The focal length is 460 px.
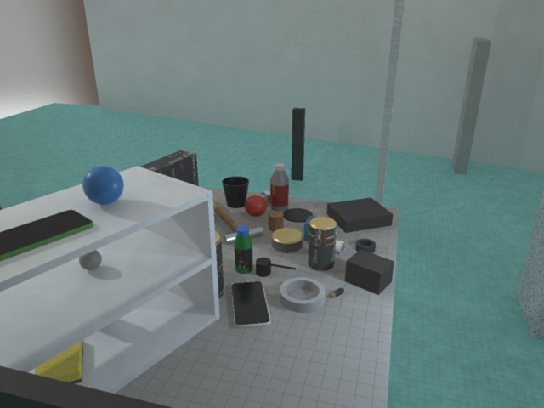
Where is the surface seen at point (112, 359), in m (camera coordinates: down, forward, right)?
(0.284, 0.838, -0.292)

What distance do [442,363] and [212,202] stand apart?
1519mm

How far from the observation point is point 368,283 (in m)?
1.046

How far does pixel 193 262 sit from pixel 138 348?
0.622 ft

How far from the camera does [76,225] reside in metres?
0.703

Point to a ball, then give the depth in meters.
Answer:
(103, 184), 0.754 meters

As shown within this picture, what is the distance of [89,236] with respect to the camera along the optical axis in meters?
0.688

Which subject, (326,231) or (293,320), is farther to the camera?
(326,231)

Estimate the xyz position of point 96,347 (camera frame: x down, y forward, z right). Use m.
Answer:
(0.271, 0.867, -0.332)

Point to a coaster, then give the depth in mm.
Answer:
[297,215], 1409 mm

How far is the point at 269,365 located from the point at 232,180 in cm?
76.6

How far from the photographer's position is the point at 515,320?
7.191 feet

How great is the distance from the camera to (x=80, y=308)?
0.753 meters

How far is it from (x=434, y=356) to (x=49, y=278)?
5.470 feet

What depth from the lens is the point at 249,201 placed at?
4.534 feet

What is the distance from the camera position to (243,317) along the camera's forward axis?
954 millimetres

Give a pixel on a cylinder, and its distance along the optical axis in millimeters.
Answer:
(275, 220), 1302 millimeters

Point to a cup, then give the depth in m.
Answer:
(235, 193), 1.435 m

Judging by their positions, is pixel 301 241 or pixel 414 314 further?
pixel 414 314

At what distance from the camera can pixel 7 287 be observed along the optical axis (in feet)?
1.924

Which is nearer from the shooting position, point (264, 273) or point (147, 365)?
point (147, 365)
